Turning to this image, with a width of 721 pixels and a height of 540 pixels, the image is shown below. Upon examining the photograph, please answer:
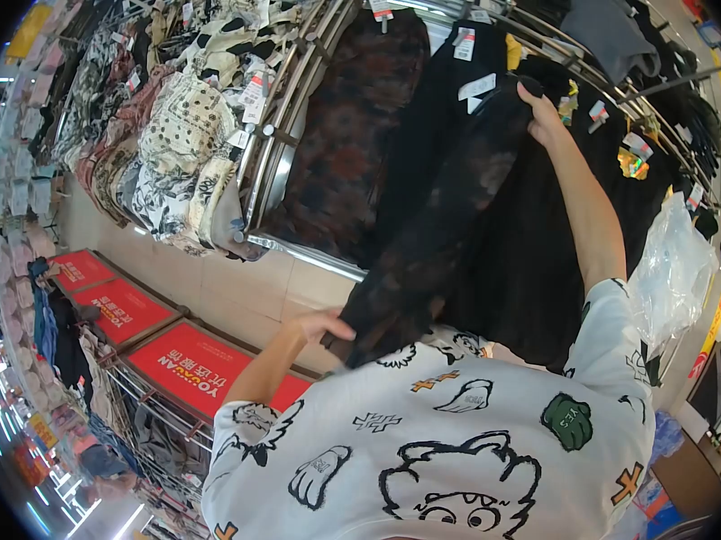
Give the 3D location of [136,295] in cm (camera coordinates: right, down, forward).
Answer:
(-161.9, 19.1, 150.7)

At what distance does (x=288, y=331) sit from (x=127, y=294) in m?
1.874

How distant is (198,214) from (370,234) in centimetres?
39.9

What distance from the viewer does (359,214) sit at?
24.60 inches

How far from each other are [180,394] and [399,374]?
1.113 meters

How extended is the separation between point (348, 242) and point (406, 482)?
0.520 meters

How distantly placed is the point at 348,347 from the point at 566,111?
685 millimetres

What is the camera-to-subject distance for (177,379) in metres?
1.045

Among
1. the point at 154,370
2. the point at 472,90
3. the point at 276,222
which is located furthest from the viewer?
the point at 154,370

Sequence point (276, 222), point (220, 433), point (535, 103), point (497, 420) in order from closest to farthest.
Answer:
1. point (497, 420)
2. point (220, 433)
3. point (535, 103)
4. point (276, 222)

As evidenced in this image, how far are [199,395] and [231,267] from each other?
0.795 m

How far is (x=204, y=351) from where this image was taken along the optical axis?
4.348 ft

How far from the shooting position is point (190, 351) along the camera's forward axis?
1.277 m

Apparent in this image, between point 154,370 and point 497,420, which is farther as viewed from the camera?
point 154,370

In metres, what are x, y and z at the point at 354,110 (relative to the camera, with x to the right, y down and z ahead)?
(-0.016, -0.376, 0.574)

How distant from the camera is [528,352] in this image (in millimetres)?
530

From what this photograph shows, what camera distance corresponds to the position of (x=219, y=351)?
1381 millimetres

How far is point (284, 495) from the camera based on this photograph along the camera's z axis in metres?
0.182

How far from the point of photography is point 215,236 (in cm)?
54.3

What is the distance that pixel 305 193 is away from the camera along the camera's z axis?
25.20 inches

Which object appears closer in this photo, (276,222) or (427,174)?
(427,174)

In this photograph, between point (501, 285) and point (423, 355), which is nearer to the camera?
point (423, 355)

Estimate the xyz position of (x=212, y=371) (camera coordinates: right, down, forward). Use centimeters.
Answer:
(-77.3, 53.2, 123.0)
